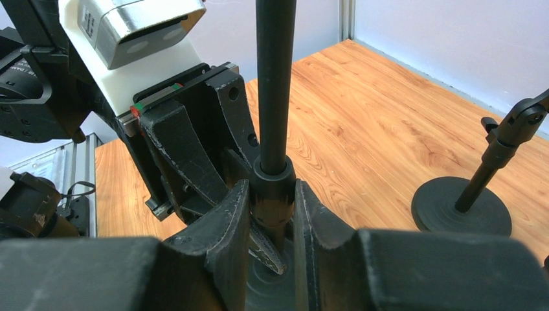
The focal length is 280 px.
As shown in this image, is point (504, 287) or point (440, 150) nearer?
point (504, 287)

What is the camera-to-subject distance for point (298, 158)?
1.645 ft

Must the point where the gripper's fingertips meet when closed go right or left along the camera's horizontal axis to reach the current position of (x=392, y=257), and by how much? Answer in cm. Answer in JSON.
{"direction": "right", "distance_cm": 2.0}

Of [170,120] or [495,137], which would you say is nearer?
[170,120]

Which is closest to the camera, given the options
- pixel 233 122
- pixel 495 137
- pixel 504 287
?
pixel 504 287

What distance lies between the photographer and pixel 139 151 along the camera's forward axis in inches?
6.25

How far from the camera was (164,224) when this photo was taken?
45.5 centimetres

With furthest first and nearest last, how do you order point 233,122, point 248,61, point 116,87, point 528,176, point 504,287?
point 248,61
point 528,176
point 233,122
point 116,87
point 504,287

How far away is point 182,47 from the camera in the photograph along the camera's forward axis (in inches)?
6.10

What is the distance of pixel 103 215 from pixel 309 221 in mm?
515

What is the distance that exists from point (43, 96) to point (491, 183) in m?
0.531

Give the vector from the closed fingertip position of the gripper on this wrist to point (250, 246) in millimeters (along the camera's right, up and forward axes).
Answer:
(-8, -40, 26)

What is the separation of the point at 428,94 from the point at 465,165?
0.619ft

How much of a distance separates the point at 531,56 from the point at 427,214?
310 millimetres

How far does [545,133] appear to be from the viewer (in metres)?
0.445

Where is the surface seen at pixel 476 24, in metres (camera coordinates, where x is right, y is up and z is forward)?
(0.358, 0.226, 0.482)

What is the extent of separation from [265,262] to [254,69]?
63.1cm

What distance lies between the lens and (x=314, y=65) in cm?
70.4

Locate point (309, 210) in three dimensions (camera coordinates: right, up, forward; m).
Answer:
(0.013, -0.020, 0.099)

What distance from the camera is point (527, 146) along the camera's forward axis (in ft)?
1.421

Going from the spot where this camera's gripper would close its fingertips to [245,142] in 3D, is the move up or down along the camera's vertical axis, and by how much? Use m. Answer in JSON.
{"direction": "up", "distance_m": 0.025}

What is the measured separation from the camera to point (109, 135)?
2.218ft

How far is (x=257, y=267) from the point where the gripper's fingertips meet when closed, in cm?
9.7

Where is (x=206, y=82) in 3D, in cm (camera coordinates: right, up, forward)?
(-3.7, 4.0, 15.6)

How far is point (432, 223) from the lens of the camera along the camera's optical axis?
0.361 meters

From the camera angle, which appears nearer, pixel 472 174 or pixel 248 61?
pixel 472 174
